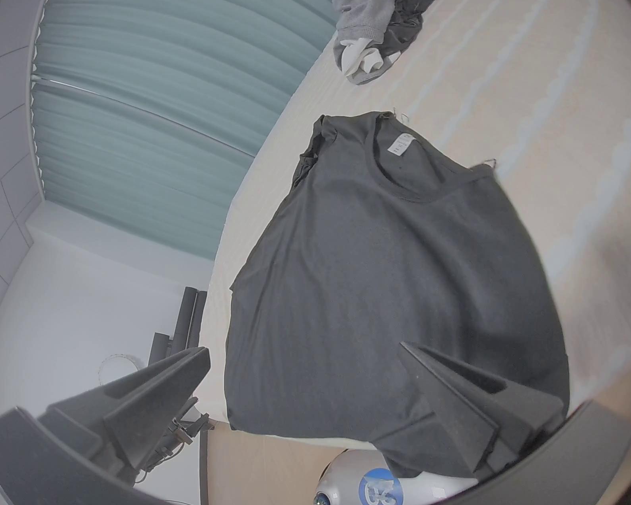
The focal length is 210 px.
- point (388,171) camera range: 219mm
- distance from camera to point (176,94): 1083mm
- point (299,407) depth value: 223mm
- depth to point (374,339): 177mm
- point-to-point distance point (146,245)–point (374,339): 2868mm
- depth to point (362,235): 230mm
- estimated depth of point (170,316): 2031mm
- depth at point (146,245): 2073mm
